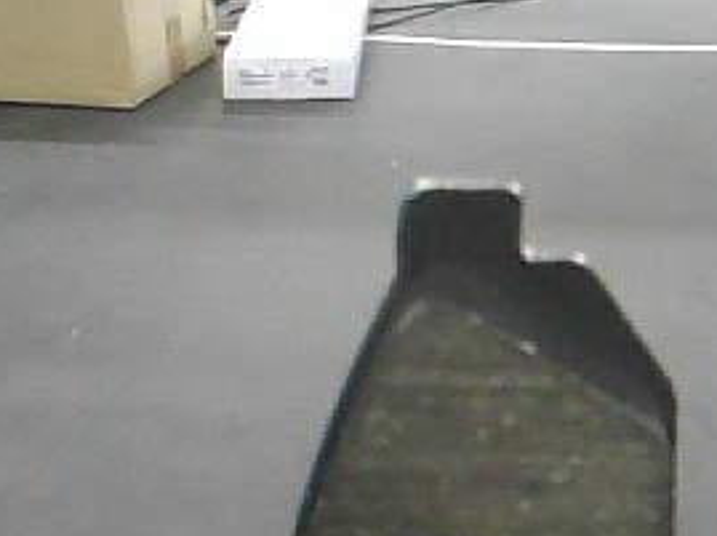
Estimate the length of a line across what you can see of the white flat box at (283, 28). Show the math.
Physical span ≈ 14.1 cm
Endpoints: (235, 28), (366, 28)
Apparent span = 366 - 235 = 131 px
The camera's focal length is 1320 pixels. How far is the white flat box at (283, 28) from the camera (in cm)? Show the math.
Distance from the camera = focal length · physical span / apparent span = 1320 · 14.1 / 131 = 142.1 cm
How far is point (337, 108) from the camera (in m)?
1.34
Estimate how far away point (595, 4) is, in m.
1.77
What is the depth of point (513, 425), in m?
0.12
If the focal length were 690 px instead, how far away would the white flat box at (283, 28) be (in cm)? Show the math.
Distance from the camera = focal length · physical span / apparent span = 690 · 14.1 / 131 = 74.3 cm
